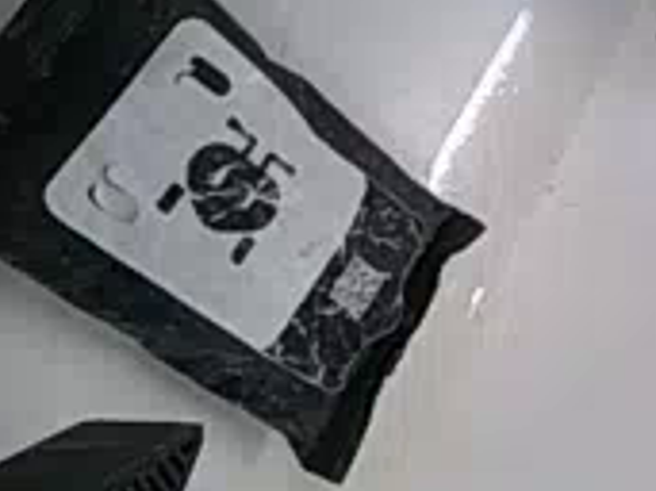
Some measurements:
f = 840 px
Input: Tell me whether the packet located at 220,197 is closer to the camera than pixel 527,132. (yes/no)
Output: yes
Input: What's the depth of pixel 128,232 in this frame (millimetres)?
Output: 201
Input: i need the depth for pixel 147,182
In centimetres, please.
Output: 20.1
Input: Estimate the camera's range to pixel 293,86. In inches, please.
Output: 8.8
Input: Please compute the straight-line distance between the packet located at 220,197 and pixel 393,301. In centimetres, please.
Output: 6.1
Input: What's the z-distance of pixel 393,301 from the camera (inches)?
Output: 9.6
